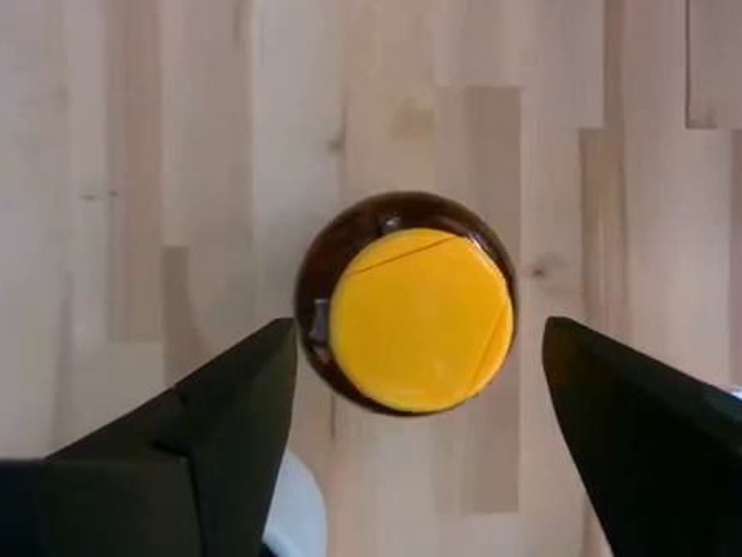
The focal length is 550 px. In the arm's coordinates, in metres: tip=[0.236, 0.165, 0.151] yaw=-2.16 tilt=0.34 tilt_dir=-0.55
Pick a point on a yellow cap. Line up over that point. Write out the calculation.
Yellow cap: at (421, 302)
Going straight down, the gripper lands at: (426, 331)
Offset right in the image ≈ -0.001 m
Offset up in the image ≈ 0.007 m
Image right, in the arm's axes = (cos(yaw), sin(yaw)) = (cos(-2.16), sin(-2.16)) = (-0.556, -0.831)
Image up, in the arm's axes = (-sin(yaw), cos(yaw)) = (0.831, -0.556)
Move = offset right * image right + offset up * image up = -0.001 * (-0.556, -0.831) + 0.007 * (0.831, -0.556) = (0.006, -0.003) m
New position = tip + move = (0.236, 0.165) + (0.006, -0.003) = (0.242, 0.162) m
Length of the move = sqrt(0.006^2 + (-0.003)^2) = 0.007 m
Lined up before the move (within 0.02 m)? 0.007 < 0.02, so yes
